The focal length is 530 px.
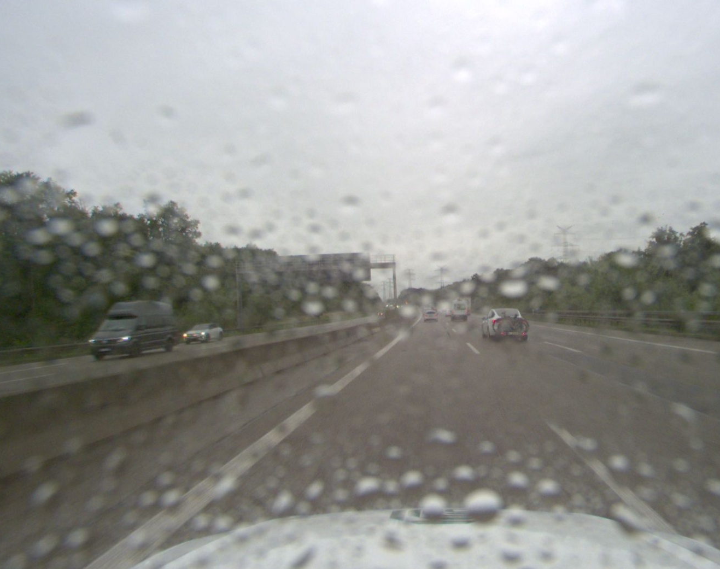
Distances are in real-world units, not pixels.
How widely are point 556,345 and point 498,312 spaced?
3.64 m

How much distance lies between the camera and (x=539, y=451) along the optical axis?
5398 millimetres

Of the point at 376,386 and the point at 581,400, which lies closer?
the point at 581,400

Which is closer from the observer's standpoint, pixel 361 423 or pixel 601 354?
pixel 361 423

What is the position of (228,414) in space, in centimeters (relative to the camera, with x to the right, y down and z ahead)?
(-198, 201, 851)

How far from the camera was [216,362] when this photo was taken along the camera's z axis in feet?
36.2

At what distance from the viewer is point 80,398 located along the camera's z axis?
6.97m

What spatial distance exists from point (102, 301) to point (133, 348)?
55.3 m

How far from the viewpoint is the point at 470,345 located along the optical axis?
22.7 m

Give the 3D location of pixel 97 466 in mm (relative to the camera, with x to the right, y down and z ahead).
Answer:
(-2690, 1889, 5864)

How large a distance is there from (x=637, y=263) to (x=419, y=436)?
50137 millimetres

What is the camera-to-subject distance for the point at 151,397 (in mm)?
8462

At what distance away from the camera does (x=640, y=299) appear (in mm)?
46542

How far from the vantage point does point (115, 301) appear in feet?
257

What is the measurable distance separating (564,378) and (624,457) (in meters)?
6.21

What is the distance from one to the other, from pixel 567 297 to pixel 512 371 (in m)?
67.1

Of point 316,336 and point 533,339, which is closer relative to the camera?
point 316,336

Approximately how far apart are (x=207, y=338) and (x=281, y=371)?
1259 inches

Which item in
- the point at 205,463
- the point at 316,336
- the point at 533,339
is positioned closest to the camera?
the point at 205,463

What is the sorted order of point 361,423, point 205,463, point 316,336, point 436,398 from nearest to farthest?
point 205,463 → point 361,423 → point 436,398 → point 316,336

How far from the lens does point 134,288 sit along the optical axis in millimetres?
82181

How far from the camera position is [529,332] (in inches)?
887

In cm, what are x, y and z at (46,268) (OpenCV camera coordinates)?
(-4596, -210, 8628)
